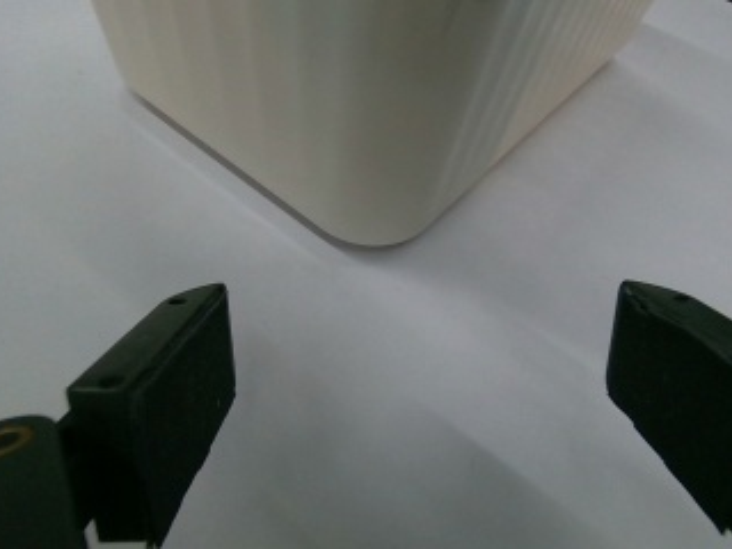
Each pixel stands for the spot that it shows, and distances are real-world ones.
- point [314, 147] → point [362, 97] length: 25 mm
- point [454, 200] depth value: 166 mm
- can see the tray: Y
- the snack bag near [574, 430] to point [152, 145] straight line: not visible
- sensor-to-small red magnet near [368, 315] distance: not in the image
